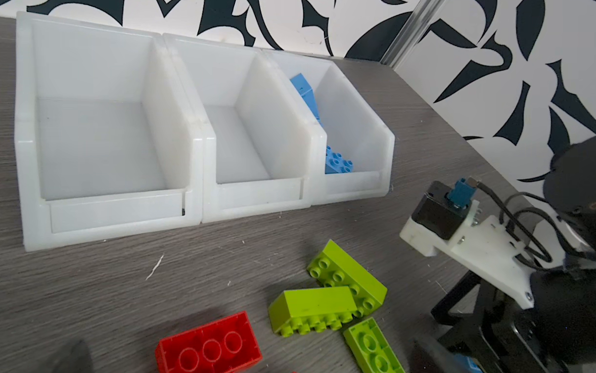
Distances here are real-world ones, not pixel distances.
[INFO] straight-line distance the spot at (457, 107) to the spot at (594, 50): 8.7in
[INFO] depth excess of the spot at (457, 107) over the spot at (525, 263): 20.1in
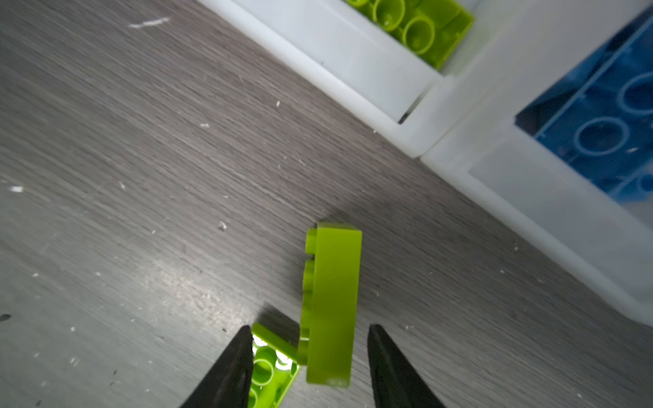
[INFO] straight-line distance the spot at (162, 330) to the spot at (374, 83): 6.4in
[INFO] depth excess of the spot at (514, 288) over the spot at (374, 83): 1.5in
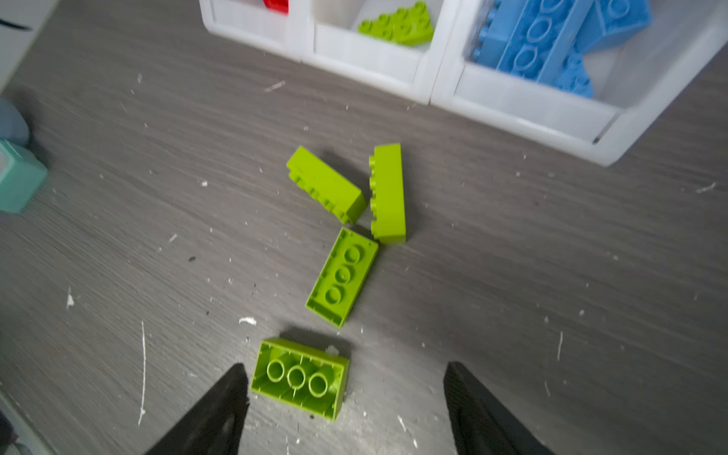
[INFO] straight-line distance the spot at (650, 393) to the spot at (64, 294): 19.2in
